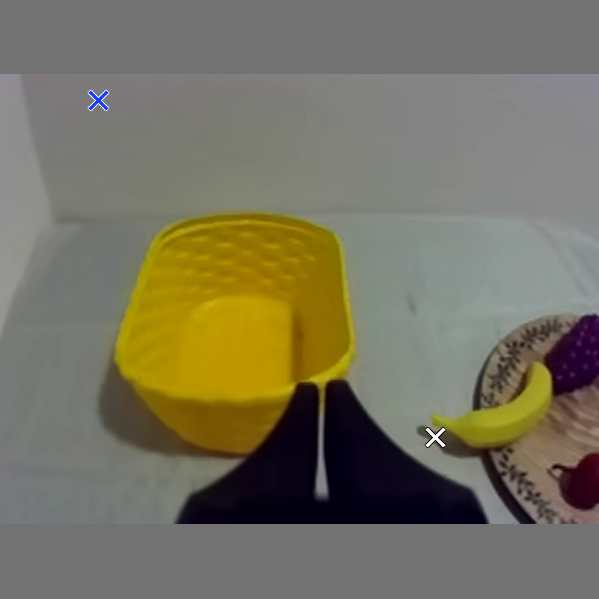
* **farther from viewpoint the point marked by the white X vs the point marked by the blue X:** point marked by the blue X
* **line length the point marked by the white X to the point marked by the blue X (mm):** 605
